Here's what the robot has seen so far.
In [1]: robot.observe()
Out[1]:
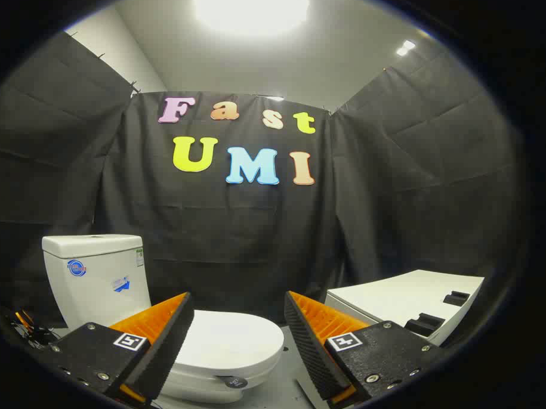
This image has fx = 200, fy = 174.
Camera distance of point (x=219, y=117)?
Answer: 138.4 cm
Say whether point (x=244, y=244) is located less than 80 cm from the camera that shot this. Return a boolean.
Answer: false
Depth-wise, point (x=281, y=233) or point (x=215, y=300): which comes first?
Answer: point (x=215, y=300)
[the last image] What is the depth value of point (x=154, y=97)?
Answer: 119.6 cm
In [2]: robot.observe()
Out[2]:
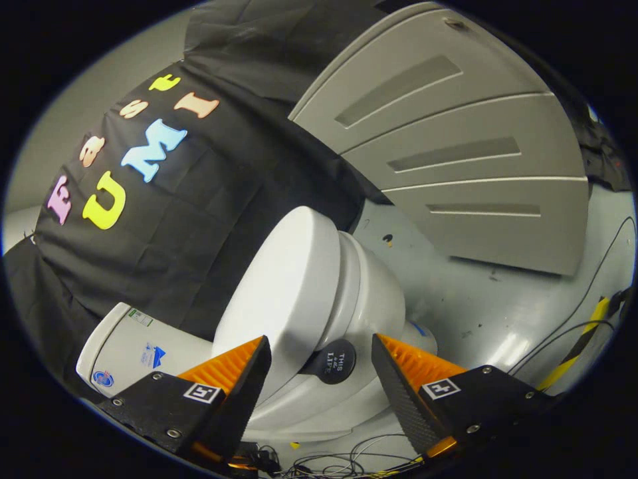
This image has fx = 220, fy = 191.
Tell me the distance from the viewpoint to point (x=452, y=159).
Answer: 22.0 cm
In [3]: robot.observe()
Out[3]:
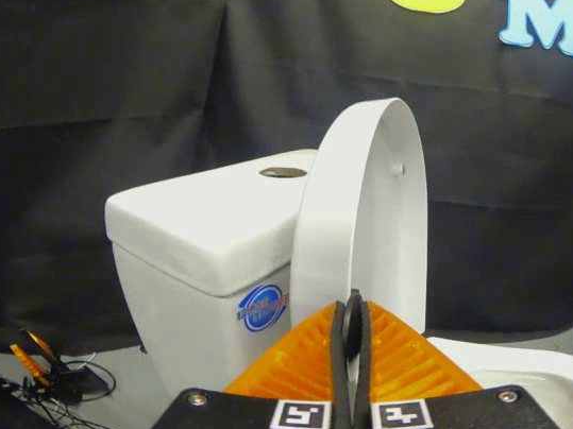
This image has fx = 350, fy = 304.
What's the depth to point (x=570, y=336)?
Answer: 91.9 cm
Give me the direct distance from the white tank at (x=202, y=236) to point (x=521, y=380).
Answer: 51.6 cm
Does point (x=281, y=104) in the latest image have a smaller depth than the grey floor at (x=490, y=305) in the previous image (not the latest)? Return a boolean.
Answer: false
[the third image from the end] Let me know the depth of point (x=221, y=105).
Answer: 142.3 cm
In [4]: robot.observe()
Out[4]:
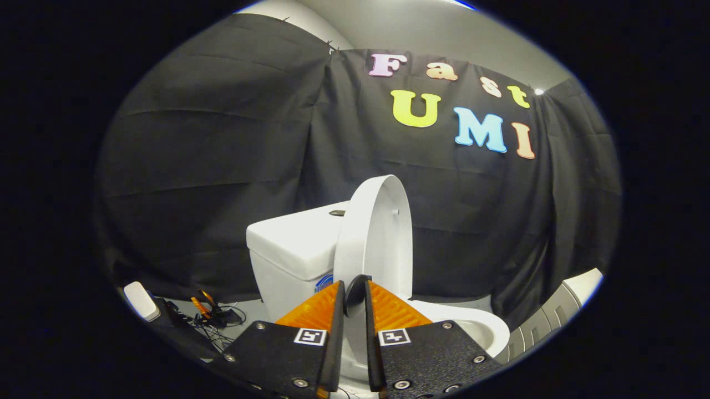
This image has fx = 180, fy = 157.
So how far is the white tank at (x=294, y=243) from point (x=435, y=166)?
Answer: 96.7 cm
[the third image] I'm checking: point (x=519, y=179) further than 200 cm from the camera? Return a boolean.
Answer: false
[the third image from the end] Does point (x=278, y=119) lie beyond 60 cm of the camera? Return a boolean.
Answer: true
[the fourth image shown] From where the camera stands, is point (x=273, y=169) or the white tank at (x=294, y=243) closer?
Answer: the white tank at (x=294, y=243)
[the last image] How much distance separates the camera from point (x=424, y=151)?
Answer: 95.2 cm
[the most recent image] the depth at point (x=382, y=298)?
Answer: 11.1 cm
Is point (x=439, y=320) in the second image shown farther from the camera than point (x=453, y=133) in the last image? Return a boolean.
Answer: false
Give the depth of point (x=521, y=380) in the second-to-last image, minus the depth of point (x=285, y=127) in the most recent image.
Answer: -45.3 cm
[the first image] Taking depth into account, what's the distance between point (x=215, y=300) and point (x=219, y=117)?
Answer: 154.1 cm
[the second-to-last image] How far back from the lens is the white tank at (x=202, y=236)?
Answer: 18.9 cm
